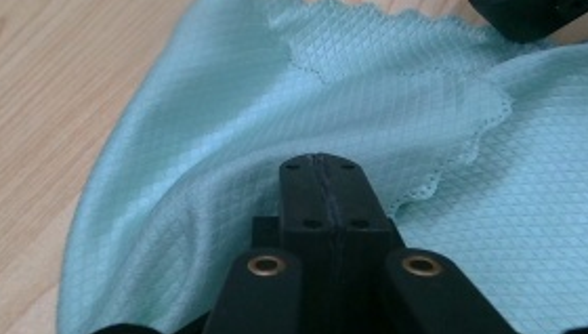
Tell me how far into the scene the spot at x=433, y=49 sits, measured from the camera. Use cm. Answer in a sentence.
From where the picture was taken, the spot at x=433, y=49 is about 15 cm away.
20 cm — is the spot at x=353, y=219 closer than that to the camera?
yes
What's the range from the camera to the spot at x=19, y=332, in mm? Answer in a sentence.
The spot at x=19, y=332 sits 131 mm from the camera.
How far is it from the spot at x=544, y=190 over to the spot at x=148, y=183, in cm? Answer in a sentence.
Going straight from the spot at x=544, y=190 to the spot at x=148, y=183 covers 10 cm.
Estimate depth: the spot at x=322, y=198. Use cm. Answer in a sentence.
Relative to the camera, the spot at x=322, y=198 sits at a depth of 9 cm.
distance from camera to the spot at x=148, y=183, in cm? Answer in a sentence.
From the lens, the spot at x=148, y=183 is about 13 cm away.
